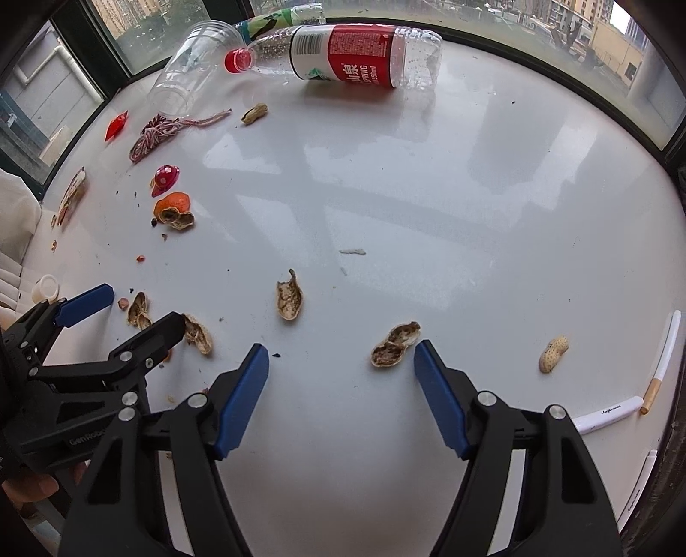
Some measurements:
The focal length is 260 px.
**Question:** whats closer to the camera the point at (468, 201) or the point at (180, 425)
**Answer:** That would be the point at (180, 425).

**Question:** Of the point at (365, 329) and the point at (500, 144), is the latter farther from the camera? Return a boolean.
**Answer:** True

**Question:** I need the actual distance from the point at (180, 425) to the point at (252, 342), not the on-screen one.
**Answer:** Close to 2.9 inches.

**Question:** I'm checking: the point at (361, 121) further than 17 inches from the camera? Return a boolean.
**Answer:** False

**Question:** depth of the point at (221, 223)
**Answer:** Depth: 6.3 inches.

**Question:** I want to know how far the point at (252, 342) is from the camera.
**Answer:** It's roughly 5.2 inches from the lens.

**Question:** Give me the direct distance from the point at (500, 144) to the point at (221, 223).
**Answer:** Approximately 8.5 inches.

